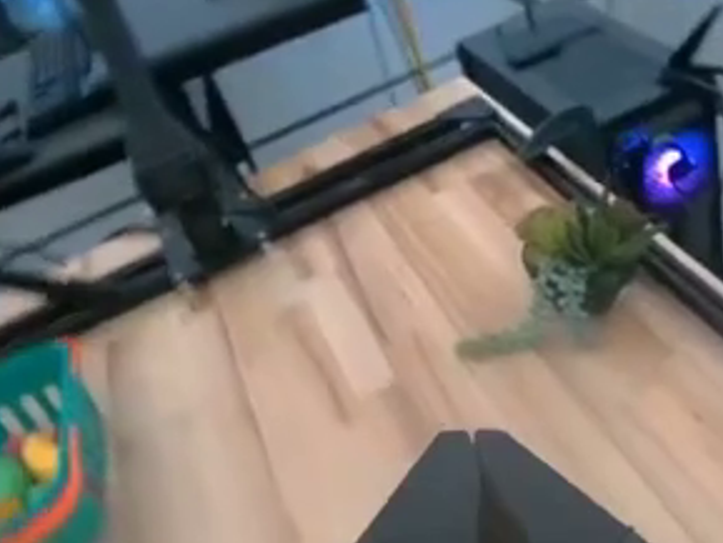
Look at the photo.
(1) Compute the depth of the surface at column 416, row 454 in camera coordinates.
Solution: 67 centimetres.
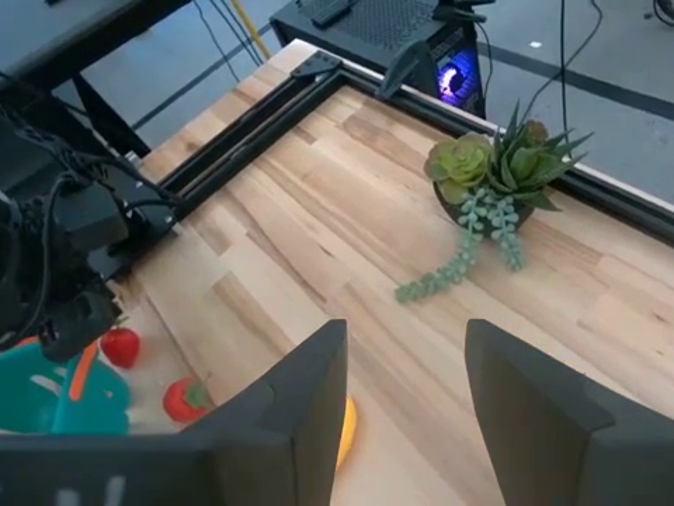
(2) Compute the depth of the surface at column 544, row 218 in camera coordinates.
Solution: 43 centimetres.
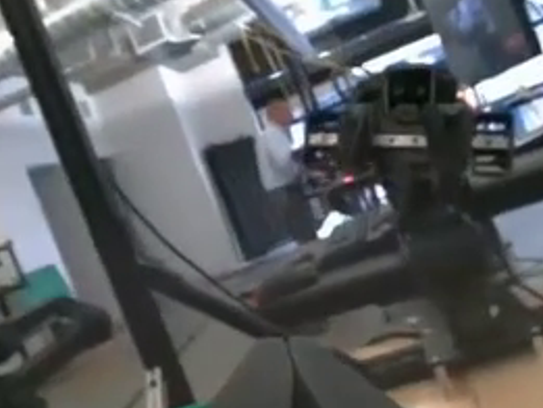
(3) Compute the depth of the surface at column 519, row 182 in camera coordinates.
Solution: 103 centimetres.
